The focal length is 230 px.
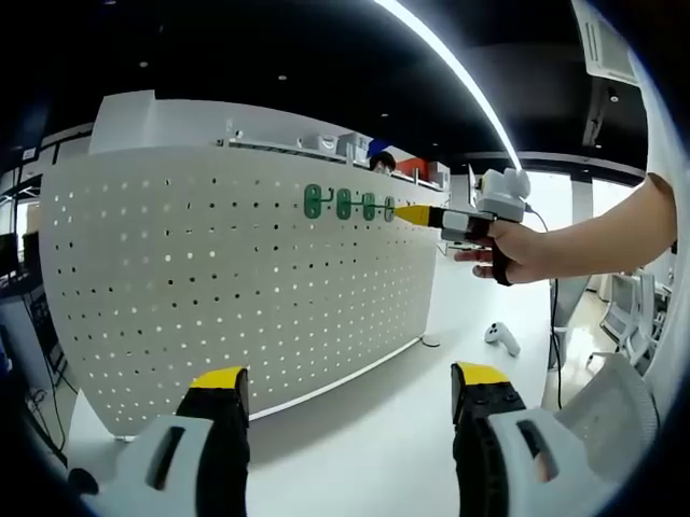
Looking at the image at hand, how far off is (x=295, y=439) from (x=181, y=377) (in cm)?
17.8

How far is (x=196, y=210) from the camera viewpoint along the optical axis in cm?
19.5

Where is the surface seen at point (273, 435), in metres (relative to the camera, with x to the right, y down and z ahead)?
(-0.109, 0.250, 0.247)

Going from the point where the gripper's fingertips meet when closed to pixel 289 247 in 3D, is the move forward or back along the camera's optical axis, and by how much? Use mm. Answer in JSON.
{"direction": "forward", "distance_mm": 152}

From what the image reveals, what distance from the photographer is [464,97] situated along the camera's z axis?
2219mm

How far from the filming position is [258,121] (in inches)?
91.88

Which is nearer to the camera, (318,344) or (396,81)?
(318,344)

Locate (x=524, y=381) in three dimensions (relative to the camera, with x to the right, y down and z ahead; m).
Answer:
(0.374, 0.252, 0.326)

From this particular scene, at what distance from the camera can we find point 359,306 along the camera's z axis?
37.8cm

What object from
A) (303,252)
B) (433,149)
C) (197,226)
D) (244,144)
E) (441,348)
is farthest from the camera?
(433,149)

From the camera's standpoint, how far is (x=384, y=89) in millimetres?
2322

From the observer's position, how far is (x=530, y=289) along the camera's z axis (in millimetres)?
974

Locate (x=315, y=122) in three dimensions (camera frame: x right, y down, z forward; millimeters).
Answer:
(-484, -2070, 2867)

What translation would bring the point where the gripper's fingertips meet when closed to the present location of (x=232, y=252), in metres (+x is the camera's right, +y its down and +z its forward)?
(-0.126, -0.062, 0.105)

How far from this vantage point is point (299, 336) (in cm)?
30.8

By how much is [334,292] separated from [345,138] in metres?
2.987

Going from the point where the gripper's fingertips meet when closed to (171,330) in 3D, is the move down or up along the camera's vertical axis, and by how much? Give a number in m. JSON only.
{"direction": "down", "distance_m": 0.024}

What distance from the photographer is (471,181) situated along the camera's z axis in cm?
179.1

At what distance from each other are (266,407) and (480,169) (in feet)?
19.786

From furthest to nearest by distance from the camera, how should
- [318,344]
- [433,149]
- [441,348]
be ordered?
[433,149] > [441,348] > [318,344]

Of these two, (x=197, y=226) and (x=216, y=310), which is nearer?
(x=197, y=226)

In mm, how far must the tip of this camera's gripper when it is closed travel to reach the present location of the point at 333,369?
279

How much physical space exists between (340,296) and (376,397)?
195 mm

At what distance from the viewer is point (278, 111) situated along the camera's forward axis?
8.107 ft

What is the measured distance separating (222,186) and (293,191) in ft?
0.291

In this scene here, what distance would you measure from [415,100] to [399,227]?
125.86 inches

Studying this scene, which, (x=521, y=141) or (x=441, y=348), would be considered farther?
(x=521, y=141)
